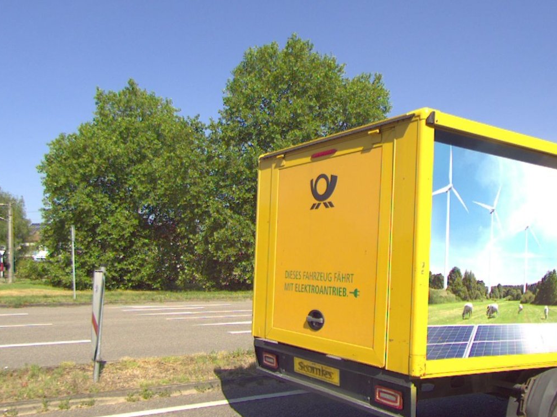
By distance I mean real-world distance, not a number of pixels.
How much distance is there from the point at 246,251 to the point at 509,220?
74.5 inches

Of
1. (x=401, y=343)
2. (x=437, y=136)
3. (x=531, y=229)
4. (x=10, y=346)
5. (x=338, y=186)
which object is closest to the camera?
(x=338, y=186)

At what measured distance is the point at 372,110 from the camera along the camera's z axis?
9.52 feet

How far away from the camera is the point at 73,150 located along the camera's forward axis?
44.2 metres

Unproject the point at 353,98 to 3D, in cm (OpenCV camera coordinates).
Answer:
(37, -53, 284)

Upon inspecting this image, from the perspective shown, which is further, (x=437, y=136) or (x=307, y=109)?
(x=437, y=136)

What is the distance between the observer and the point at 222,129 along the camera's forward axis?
285 cm

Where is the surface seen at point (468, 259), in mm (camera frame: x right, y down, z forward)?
(1169, 305, 3418)

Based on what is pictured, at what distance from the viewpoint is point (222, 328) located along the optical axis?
8.72 feet

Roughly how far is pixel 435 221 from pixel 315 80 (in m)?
1.14

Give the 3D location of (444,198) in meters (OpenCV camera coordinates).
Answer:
(0.98, -0.05, 3.31)

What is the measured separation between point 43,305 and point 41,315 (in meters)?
3.90

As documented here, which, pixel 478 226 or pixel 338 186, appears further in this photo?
pixel 478 226

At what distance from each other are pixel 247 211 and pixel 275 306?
0.45 m

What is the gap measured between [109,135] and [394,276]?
43.7m

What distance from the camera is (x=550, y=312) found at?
3.80 m

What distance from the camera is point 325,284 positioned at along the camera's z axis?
2.77 m

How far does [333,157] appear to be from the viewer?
2.84 metres

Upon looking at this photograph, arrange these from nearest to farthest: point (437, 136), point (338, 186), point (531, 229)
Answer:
1. point (338, 186)
2. point (437, 136)
3. point (531, 229)

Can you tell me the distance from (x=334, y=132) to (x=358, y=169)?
0.23 metres

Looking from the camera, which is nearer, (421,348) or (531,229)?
(421,348)

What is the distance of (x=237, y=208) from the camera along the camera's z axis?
8.76ft

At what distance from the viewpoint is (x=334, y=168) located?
2.84m
